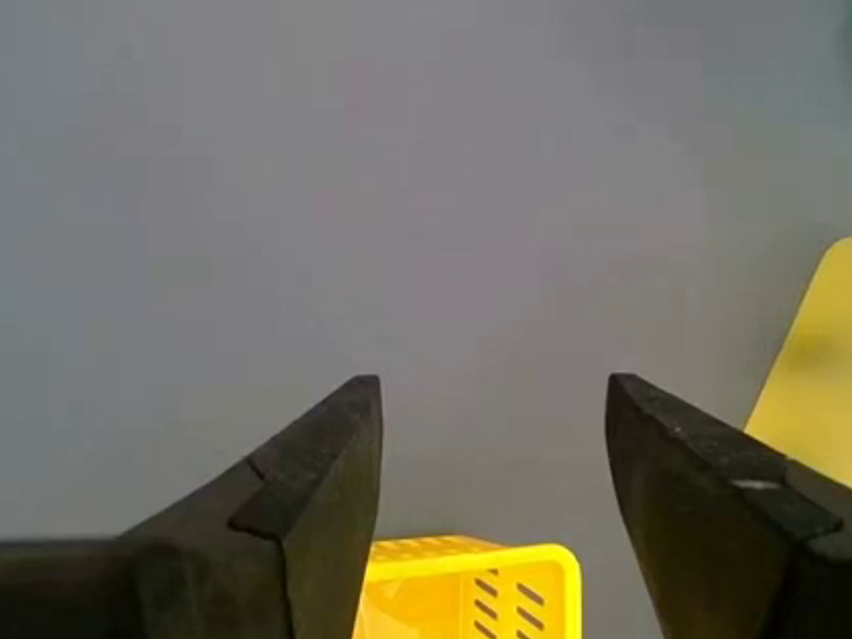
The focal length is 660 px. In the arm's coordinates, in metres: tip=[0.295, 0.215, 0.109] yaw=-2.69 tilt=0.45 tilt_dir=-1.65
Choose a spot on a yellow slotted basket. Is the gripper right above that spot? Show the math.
Yellow slotted basket: at (462, 599)
Spot straight below the gripper: (389, 355)
Gap right in the image ≈ 0.025 m
Gap up in the image ≈ -0.083 m
Image right, in the arm's axes = (cos(yaw), sin(yaw)) = (cos(-2.69), sin(-2.69)) = (-0.900, -0.436)
Image up, in the arm's axes = (-sin(yaw), cos(yaw)) = (0.436, -0.900)
Move = gap right · image right + gap up · image up = 0.025 · (-0.900, -0.436) + (-0.083) · (0.436, -0.900) = (-0.059, 0.064) m
Target = tip + move = (0.295, 0.215) + (-0.059, 0.064) = (0.236, 0.279) m
Distance to move = √((-0.059)² + 0.064²) = 0.087 m
Lined up (within 0.02 m)? 0.087 ≥ 0.02, so no
